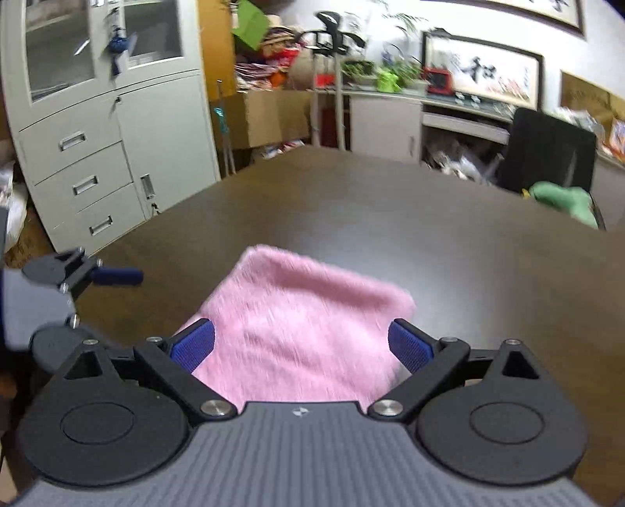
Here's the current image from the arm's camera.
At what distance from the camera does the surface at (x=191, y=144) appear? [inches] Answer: Approximately 44.4 inches.
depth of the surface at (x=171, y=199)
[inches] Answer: Approximately 45.5 inches.
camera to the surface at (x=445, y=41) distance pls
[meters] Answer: Approximately 1.242 meters.
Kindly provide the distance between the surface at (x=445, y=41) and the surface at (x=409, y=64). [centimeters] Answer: Approximately 32.5 centimeters.
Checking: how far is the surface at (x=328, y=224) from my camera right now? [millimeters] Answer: Approximately 399 millimeters.
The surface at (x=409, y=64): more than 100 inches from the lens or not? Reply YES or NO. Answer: NO.
